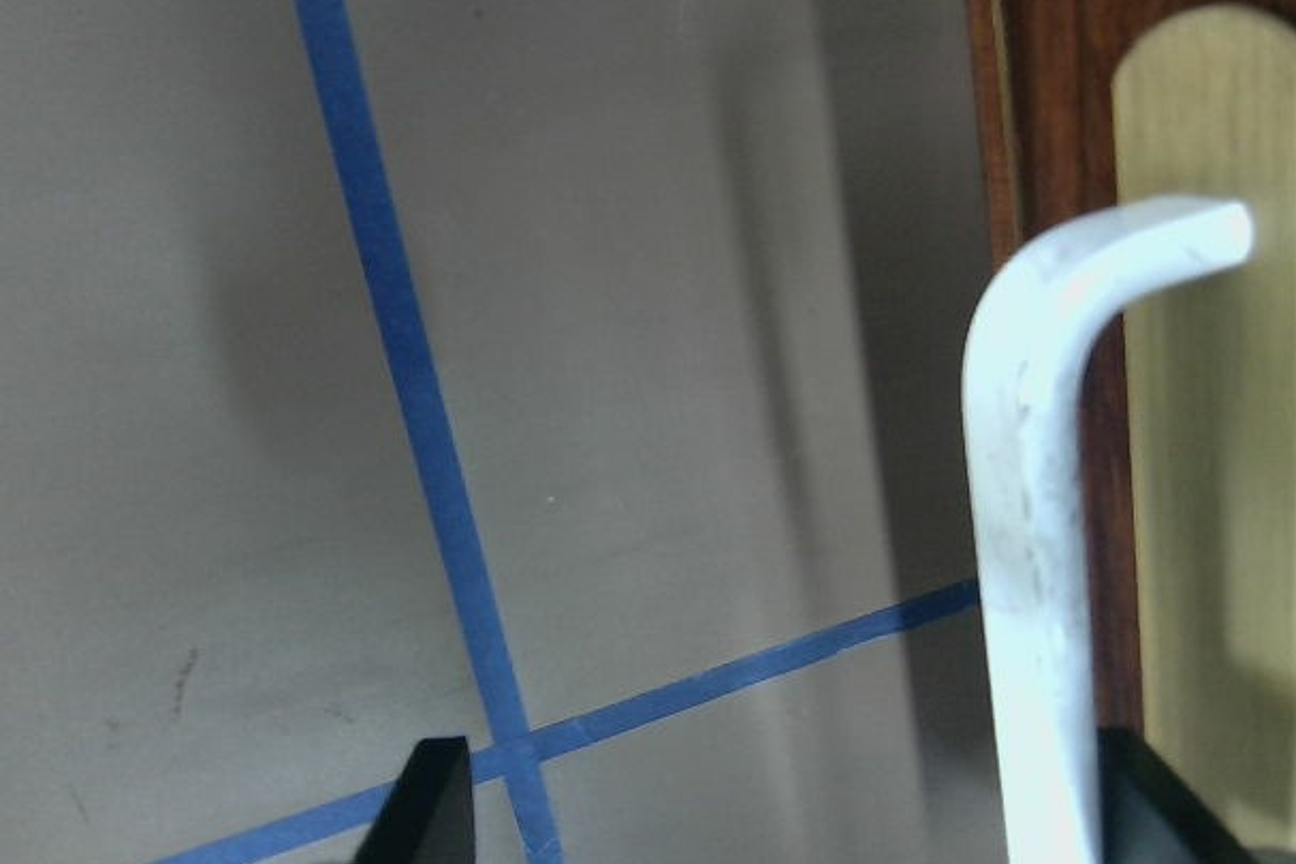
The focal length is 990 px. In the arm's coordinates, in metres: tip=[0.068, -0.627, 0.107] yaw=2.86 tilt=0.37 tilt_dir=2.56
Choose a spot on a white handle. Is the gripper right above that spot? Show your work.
White handle: at (1051, 299)
Going straight down, the gripper lands at: (590, 530)
Error right in the picture ≈ 0.024 m
Error up in the picture ≈ 0.077 m
Picture right, in the arm's axes = (cos(yaw), sin(yaw)) = (cos(2.86), sin(2.86)) = (-0.961, 0.278)
Picture up, in the arm's axes = (-sin(yaw), cos(yaw)) = (-0.278, -0.961)
Move = error right × picture right + error up × picture up = 0.024 × (-0.961, 0.278) + 0.077 × (-0.278, -0.961) = (-0.044, -0.067) m
Goal = tip + move = (0.068, -0.627) + (-0.044, -0.067) = (0.024, -0.694) m
Length of the move = √((-0.044)² + (-0.067)²) = 0.080 m
Lined up (within 0.02 m)? 0.080 ≥ 0.02, so no
